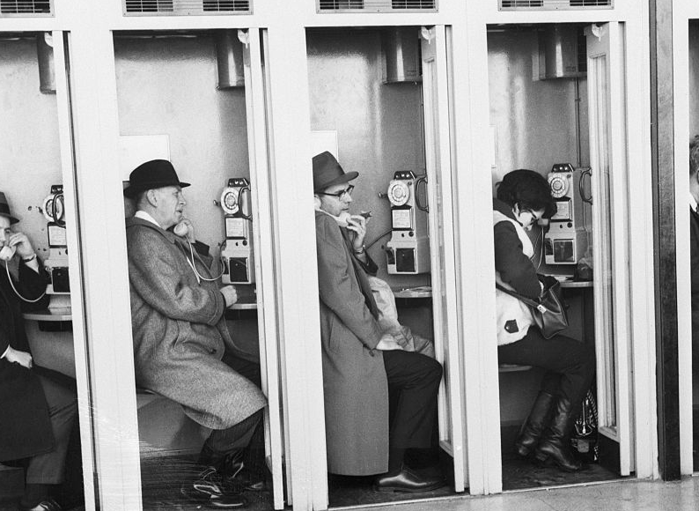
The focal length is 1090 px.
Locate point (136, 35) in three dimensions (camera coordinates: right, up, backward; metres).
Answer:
(-0.91, 0.94, -4.69)

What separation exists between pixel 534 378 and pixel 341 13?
190 cm

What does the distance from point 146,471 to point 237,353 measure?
62 cm

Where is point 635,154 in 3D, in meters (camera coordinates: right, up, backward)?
(1.22, 0.43, -4.65)

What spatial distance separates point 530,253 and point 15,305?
228cm

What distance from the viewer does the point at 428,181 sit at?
478 cm

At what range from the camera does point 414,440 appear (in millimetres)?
4752

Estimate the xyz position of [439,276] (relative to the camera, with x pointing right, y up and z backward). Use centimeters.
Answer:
(39, -9, -475)

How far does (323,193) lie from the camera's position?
187 inches

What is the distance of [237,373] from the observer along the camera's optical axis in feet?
15.1

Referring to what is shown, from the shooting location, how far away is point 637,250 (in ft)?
15.4

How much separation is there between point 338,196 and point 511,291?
875mm

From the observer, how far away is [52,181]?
15.4 ft

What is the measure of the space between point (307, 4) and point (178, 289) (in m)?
1.28

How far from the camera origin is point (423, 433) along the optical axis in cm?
476

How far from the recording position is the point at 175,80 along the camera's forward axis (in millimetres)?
4884

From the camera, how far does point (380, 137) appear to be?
5178mm

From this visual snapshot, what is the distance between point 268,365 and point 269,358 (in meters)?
0.03
